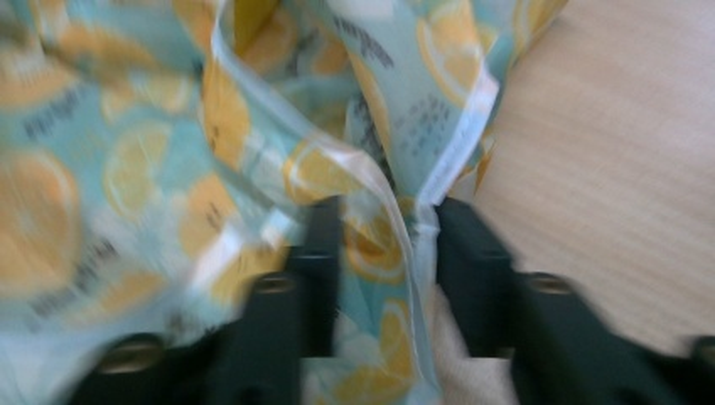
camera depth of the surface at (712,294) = 5 inches
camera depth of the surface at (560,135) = 6 inches
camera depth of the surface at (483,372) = 4 inches
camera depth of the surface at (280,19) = 7 inches
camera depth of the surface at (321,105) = 6 inches
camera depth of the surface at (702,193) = 5 inches
